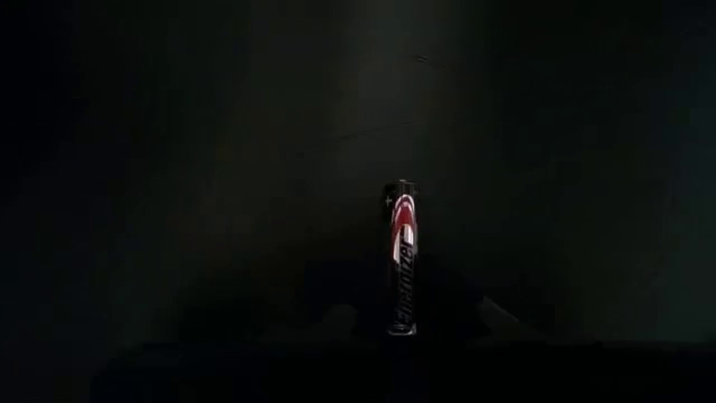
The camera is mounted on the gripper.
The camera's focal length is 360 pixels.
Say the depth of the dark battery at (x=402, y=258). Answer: about 9.6 cm
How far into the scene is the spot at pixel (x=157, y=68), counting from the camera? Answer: about 10.0 cm
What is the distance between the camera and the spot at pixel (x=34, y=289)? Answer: about 9.4 cm
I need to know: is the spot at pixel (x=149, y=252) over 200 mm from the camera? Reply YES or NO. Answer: NO
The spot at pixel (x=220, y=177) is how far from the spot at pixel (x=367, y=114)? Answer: about 4.3 cm
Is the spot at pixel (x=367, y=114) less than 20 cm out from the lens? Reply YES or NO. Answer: YES
